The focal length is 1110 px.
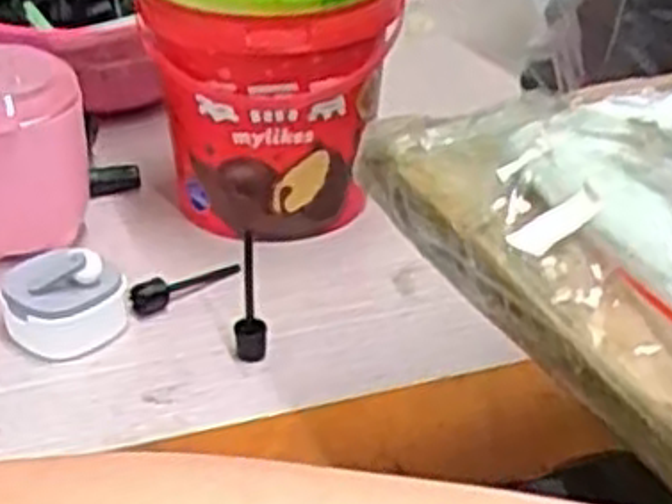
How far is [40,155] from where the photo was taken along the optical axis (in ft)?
1.808

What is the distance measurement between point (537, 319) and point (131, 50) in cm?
44.3

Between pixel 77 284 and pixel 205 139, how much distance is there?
10.9cm

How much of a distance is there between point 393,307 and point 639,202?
0.823 feet

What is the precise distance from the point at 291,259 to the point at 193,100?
0.098 meters

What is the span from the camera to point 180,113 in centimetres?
56.0

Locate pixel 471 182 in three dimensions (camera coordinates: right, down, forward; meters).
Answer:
(0.041, -0.021, 0.345)

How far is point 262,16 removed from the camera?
52.0cm

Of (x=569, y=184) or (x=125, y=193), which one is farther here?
(x=125, y=193)

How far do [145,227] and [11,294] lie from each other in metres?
0.132

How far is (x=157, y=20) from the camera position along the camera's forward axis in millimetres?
546

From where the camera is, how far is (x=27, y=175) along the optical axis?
56.5cm

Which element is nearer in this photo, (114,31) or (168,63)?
(168,63)

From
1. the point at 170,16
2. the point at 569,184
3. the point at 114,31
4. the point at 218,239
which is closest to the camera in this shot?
the point at 569,184

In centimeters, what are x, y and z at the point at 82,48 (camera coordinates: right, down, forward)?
(-15.3, -12.3, 66.8)

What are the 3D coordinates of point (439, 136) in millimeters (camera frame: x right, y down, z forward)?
(34, -38, 376)

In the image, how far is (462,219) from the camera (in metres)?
0.335

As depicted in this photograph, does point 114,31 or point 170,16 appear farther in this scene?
point 114,31

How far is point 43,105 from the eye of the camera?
0.532 m

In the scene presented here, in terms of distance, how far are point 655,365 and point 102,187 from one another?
0.429 m

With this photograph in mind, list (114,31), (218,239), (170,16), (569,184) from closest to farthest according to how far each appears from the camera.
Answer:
(569,184)
(170,16)
(218,239)
(114,31)

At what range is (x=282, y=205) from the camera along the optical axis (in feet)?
1.895

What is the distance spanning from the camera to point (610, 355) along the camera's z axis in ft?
0.899
